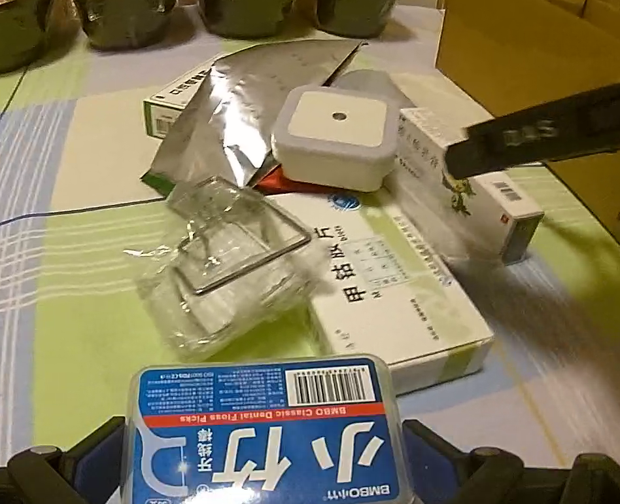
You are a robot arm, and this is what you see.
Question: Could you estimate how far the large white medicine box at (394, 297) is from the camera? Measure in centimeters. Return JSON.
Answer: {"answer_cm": 20.9}

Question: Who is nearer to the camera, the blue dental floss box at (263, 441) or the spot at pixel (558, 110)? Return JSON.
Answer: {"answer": "blue dental floss box at (263, 441)"}

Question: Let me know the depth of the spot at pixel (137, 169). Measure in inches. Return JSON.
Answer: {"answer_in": 12.1}

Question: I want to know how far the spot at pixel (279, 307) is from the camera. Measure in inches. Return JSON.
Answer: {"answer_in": 7.8}

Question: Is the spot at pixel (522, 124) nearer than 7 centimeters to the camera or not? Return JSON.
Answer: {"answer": false}

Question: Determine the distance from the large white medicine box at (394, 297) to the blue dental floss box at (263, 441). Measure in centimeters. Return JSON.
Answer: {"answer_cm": 10.1}

